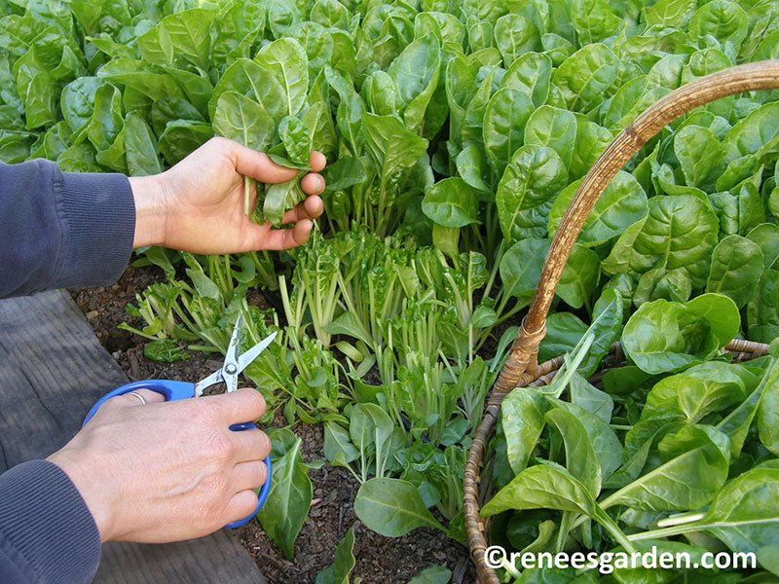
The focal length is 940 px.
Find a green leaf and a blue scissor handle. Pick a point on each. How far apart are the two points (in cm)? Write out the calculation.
Green leaf: at (286, 495), depth ≈ 54.7 cm
Blue scissor handle: at (175, 395), depth ≈ 55.8 cm
Difference in the image plane ≈ 8.9 cm
Depth difference = 55.8 - 54.7 = 1.1 cm
Straight-line distance = √(difference in the image plane² + depth difference²) = √(8.9² + 1.1²) = 9.0 cm
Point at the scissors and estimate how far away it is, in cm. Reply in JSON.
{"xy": [199, 388], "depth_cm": 55.9}
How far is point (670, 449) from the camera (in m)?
0.479
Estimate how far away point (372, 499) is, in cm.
53.0
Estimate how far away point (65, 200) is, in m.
0.553
